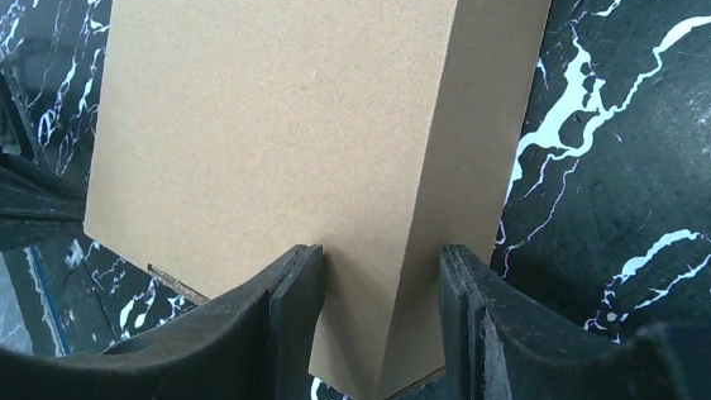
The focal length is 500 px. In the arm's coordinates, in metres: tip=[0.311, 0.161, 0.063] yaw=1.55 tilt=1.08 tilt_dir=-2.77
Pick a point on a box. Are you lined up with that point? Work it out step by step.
Box: pixel (321, 53)
Going straight down, the gripper lands at: (378, 254)
Gap right in the picture ~ -0.012 m
Gap up in the picture ~ 0.060 m
Picture right, in the arm's axes = (cos(yaw), sin(yaw)) = (cos(1.55), sin(1.55)) = (0.021, 1.000)
Picture up, in the arm's axes = (-sin(yaw), cos(yaw)) = (-1.000, 0.021)
Move = gap right * picture right + gap up * picture up = -0.012 * (0.021, 1.000) + 0.060 * (-1.000, 0.021) = (-0.060, -0.011) m
New position = tip + move = (0.311, 0.161) + (-0.060, -0.011) = (0.251, 0.150) m
Length of the move = sqrt((-0.060)**2 + (-0.011)**2) = 0.061 m
Lined up (within 0.02 m)? 0.061 >= 0.02, so no
